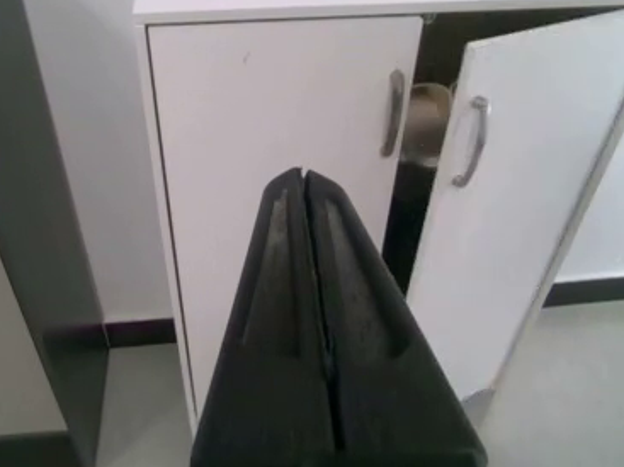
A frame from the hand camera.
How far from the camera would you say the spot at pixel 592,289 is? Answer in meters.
1.231 meters

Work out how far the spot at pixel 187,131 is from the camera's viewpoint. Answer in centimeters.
53.3 centimeters

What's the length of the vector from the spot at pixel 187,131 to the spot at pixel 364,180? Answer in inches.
7.9 inches

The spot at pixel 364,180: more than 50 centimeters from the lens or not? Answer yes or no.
yes

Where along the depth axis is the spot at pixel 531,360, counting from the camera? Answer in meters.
1.125 meters

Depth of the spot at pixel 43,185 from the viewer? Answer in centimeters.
72.5 centimeters

